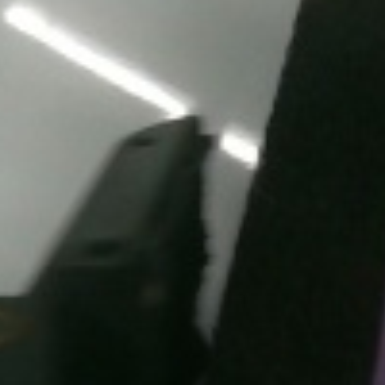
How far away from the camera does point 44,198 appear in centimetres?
12.9

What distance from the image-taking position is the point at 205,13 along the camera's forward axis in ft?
0.460

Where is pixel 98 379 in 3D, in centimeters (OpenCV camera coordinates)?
(-0.8, 1.6, 7.4)

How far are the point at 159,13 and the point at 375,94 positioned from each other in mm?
64

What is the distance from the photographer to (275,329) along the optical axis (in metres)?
0.079

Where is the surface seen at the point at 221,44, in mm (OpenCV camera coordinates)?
(5, -25, 138)

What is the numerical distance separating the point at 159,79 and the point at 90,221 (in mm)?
62

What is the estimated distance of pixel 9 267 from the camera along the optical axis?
0.412 feet

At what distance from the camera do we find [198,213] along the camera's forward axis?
0.089 meters

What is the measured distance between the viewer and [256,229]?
0.082 m

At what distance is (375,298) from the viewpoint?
7.8cm

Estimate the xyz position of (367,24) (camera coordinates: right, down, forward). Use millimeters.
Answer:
(19, -18, 86)

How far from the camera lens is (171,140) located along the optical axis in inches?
3.60

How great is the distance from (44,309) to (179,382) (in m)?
0.017

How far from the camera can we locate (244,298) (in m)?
0.081
